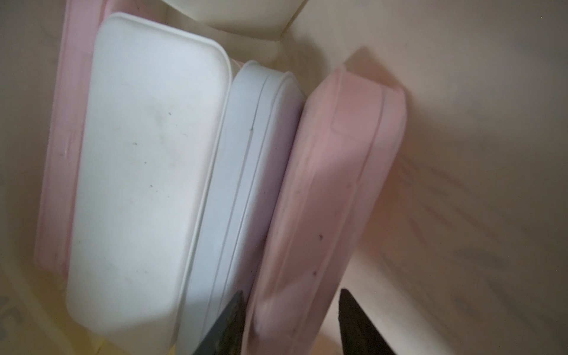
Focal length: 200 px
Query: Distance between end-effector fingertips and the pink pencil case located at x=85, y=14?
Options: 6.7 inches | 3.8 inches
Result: 6.7 inches
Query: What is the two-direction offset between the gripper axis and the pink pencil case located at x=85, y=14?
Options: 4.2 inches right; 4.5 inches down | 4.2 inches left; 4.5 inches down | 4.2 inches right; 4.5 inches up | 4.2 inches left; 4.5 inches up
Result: 4.2 inches left; 4.5 inches up
